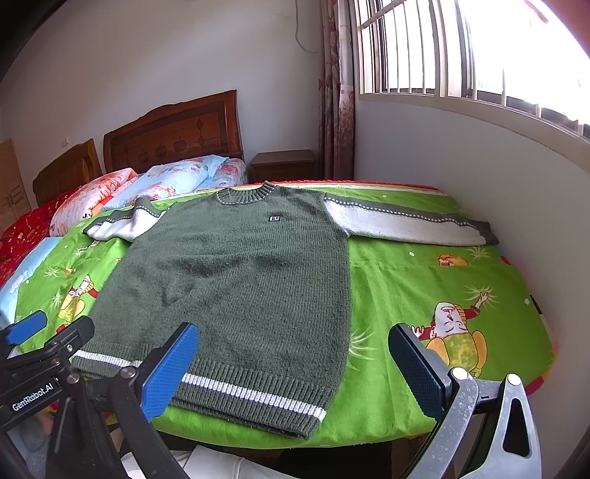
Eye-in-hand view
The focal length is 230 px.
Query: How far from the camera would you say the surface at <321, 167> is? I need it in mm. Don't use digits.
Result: one thousand five hundred fifty-five millimetres
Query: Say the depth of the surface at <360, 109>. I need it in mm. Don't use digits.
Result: one thousand sixty-six millimetres
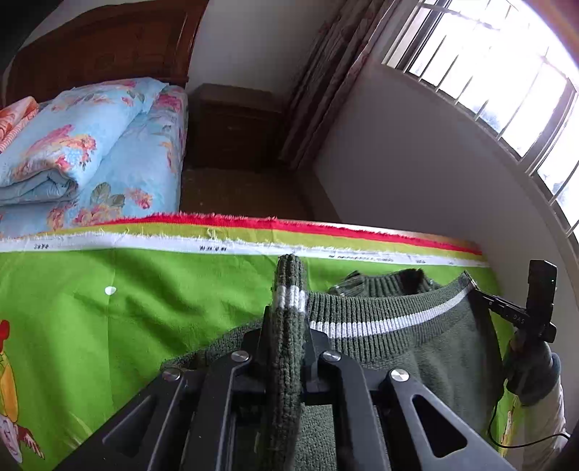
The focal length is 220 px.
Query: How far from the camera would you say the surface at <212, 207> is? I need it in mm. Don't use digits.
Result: one thousand thirty-two millimetres
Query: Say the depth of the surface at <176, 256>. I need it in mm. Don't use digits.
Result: one hundred sixty-seven millimetres
